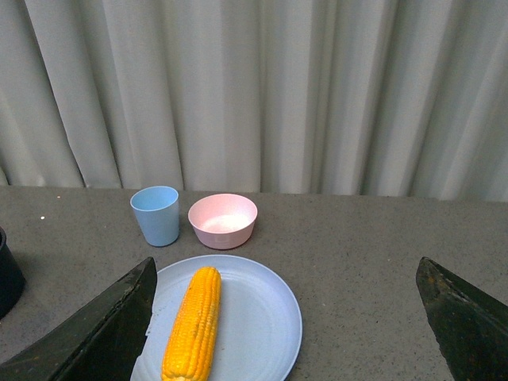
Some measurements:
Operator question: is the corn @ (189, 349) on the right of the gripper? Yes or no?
no
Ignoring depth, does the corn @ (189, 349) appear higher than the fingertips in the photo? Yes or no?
no
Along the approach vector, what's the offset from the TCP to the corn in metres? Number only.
0.123
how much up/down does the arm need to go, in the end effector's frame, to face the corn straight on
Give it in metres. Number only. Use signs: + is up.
-0.229
